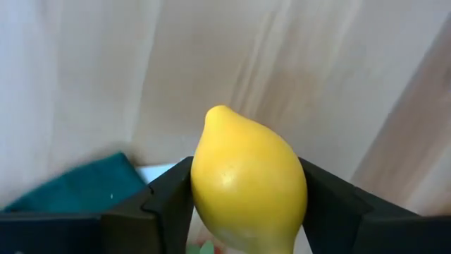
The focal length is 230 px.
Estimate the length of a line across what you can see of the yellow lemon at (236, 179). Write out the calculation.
True size ≈ 4.4 cm
Edge pixels: (192, 166), (307, 200)
Apparent size = √((307 - 192)² + (200 - 166)²) = 120 px
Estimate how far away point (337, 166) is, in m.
0.14
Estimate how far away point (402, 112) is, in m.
0.13
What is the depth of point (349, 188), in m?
0.07
